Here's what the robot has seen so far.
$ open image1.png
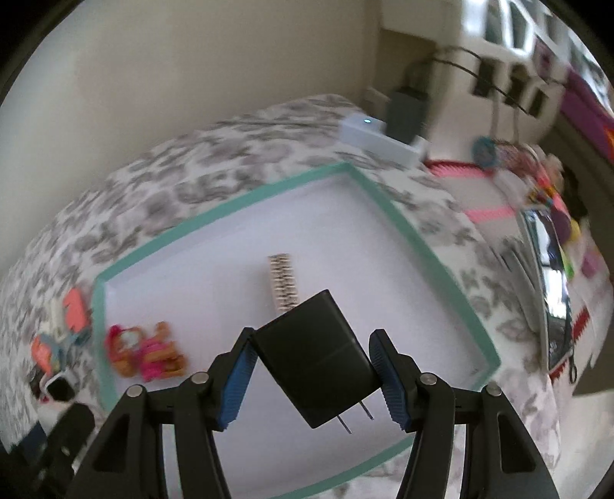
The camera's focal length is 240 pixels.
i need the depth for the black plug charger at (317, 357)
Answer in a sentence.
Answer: From the lens, the black plug charger at (317, 357) is about 96 millimetres away.
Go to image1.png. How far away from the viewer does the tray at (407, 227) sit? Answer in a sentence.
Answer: The range from the camera to the tray at (407, 227) is 197 millimetres.
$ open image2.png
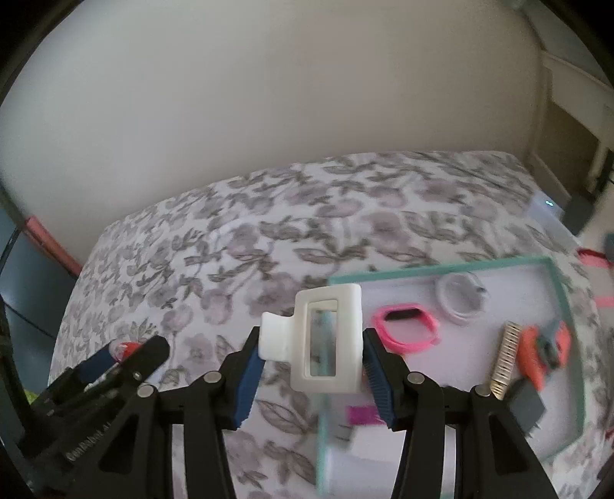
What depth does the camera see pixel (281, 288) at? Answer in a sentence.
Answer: Pixel (281, 288) lies at roughly 292 millimetres from the camera.
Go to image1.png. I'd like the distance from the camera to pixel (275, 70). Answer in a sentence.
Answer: The depth of pixel (275, 70) is 332 millimetres.
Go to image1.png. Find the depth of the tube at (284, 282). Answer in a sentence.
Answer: The tube at (284, 282) is at a depth of 167 millimetres.
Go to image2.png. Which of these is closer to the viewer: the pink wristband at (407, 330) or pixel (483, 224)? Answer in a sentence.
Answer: Measured from the camera, the closer of the pink wristband at (407, 330) and pixel (483, 224) is the pink wristband at (407, 330).
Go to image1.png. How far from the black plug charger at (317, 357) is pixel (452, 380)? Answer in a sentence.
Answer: From pixel (452, 380) to the black plug charger at (317, 357) it is 126 millimetres.
